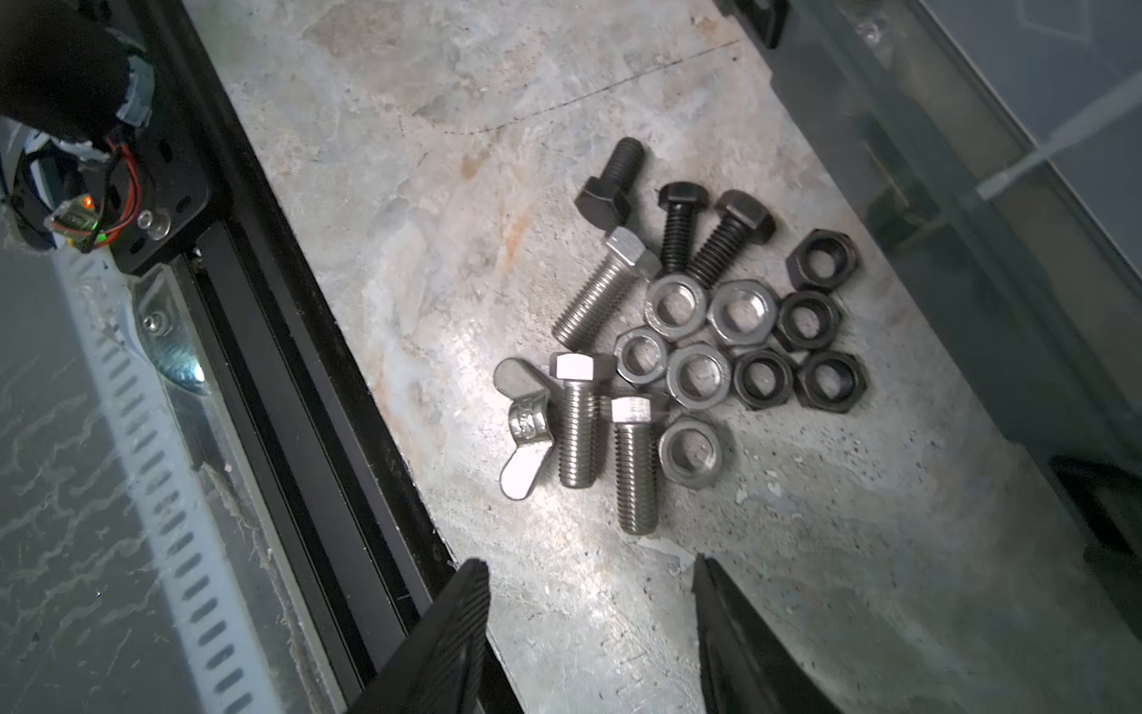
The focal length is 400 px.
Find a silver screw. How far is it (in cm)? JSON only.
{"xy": [628, 263], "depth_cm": 15.3}
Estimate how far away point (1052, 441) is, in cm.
12.0
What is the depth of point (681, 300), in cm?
16.4
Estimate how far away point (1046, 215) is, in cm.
14.3
